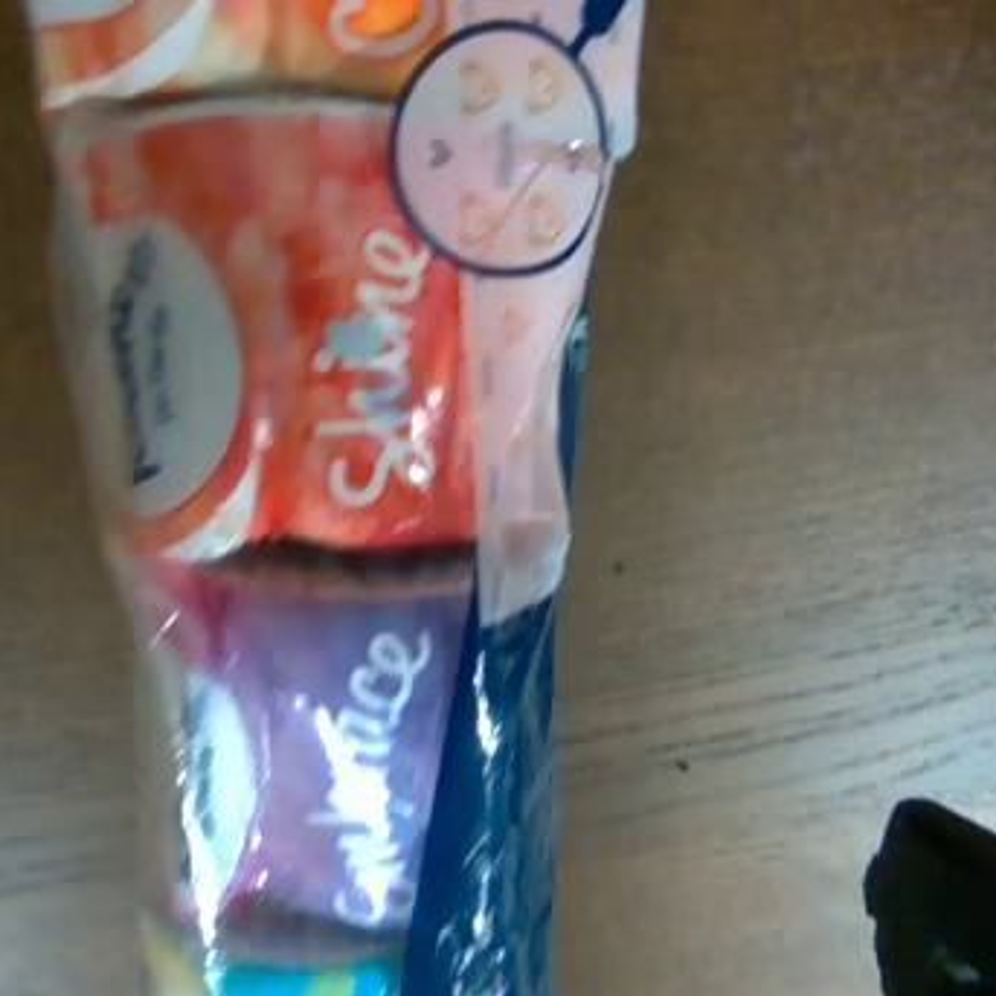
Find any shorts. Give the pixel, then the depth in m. No shorts in view, so I can't say.
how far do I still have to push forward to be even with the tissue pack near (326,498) about 0.032 metres
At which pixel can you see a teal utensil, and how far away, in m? This image doesn't seem to have a teal utensil in it.
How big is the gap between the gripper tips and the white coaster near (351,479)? I don't see a white coaster.
